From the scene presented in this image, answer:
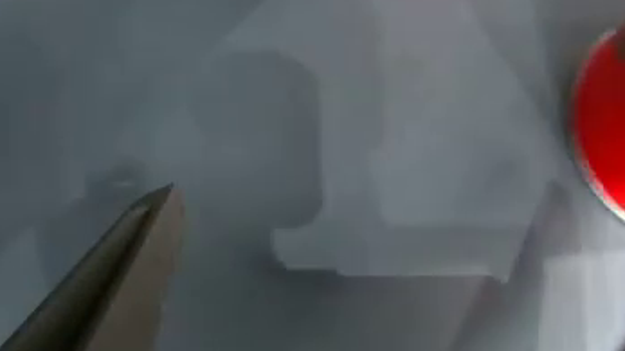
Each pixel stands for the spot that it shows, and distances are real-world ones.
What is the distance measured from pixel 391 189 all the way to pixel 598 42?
7.1cm

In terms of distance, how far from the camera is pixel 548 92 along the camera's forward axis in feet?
0.521

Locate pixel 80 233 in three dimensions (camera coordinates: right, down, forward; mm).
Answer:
(-59, 15, 156)

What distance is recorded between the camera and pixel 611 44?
5.69 inches

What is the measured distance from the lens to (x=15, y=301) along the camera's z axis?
0.152 m

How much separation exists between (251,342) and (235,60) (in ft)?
0.250

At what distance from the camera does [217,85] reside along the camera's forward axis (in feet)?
0.544

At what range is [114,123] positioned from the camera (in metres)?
0.164

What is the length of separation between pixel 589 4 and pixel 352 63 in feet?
0.229

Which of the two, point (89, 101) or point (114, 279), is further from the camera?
point (89, 101)

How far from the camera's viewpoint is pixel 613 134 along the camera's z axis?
138 mm

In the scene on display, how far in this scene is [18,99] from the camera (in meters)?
0.168

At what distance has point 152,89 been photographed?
0.546 ft

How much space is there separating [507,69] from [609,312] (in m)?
0.071

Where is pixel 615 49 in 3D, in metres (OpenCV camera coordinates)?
(0.073, -0.030, 0.139)

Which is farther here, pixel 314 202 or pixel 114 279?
pixel 314 202

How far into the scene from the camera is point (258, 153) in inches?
6.27

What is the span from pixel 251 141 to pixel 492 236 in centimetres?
6.8

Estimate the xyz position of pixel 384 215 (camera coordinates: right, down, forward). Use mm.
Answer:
(19, 11, 152)

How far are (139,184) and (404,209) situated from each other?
0.227 ft
